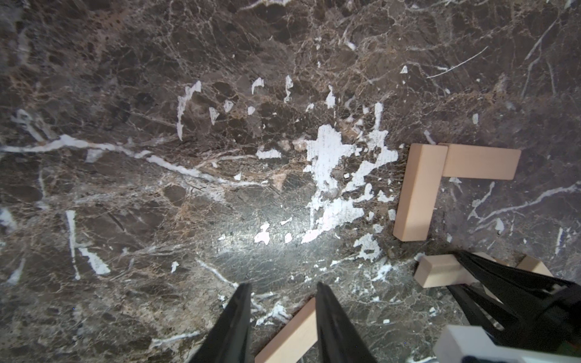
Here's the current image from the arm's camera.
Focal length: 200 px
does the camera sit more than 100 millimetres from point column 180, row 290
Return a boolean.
true
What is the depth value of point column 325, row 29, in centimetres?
approximately 15.7 centimetres
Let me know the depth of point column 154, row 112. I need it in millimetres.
approximately 148 millimetres
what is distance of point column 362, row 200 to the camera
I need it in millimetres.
approximately 198 millimetres
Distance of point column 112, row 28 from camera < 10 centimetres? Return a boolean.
false
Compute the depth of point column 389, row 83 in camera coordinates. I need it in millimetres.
approximately 177 millimetres
